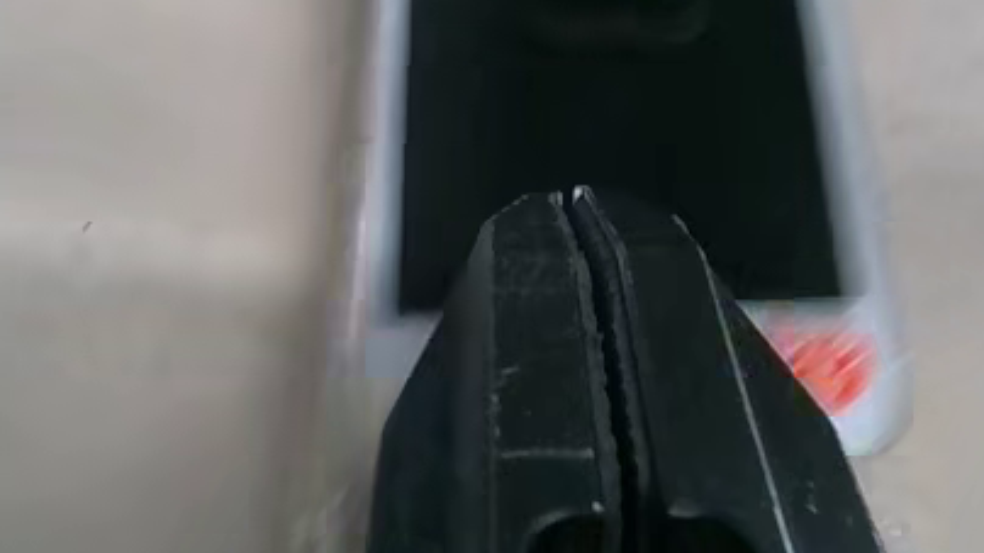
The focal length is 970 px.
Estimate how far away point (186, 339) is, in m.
0.117
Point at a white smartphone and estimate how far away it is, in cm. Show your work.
Position in the image: (610, 10)
Edges: (373, 53), (848, 53)
Apparent span = 848 − 373 = 475 px
Real span ≈ 5.9 cm
Depth = focal length × real span ÷ apparent span = 970 × 5.9 ÷ 475 = 12.0 cm
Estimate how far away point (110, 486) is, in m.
0.109
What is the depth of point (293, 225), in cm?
12.4
